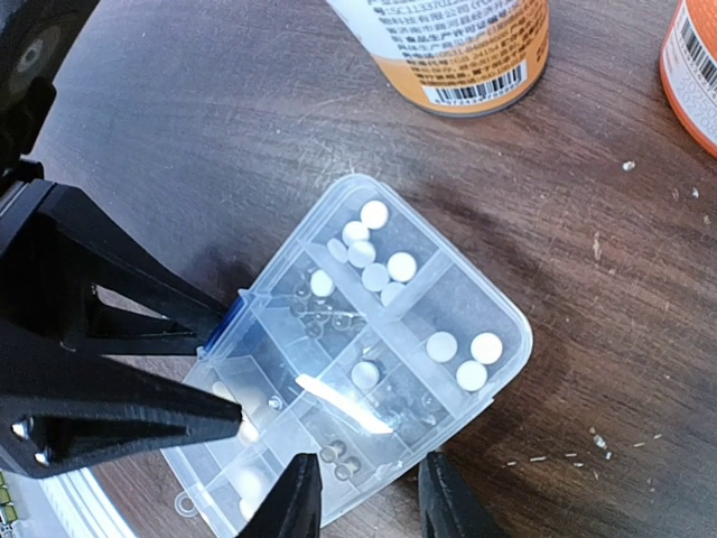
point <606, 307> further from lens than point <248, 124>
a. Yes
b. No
b.
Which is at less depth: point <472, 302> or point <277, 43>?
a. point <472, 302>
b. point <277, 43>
a.
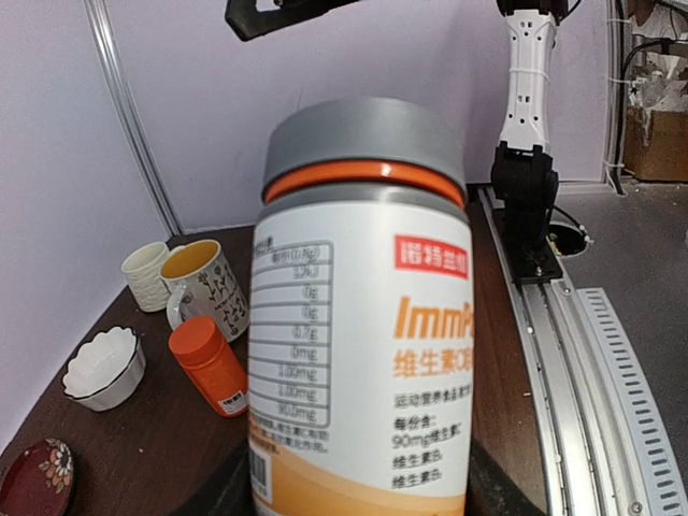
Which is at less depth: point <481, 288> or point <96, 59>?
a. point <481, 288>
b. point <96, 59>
a.
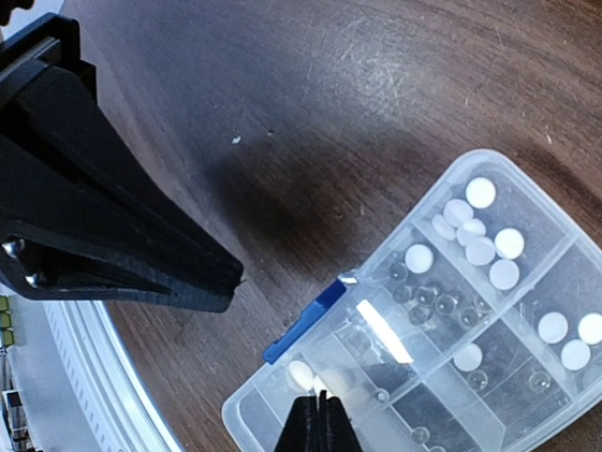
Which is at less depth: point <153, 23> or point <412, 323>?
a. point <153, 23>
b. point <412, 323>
b.
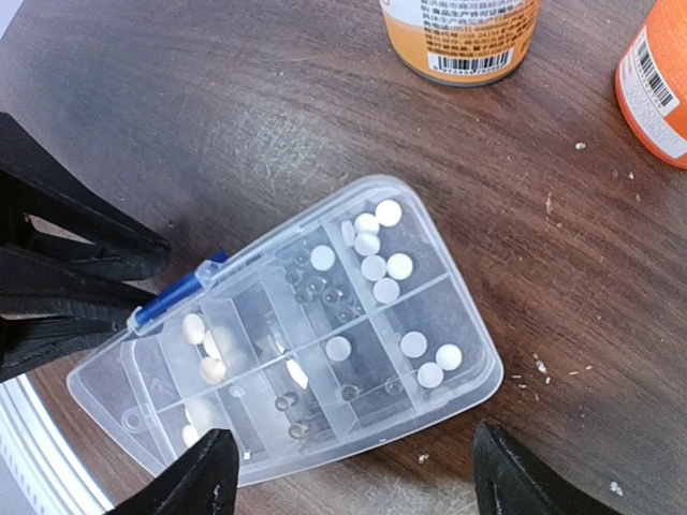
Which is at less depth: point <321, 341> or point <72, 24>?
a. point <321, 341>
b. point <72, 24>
a.
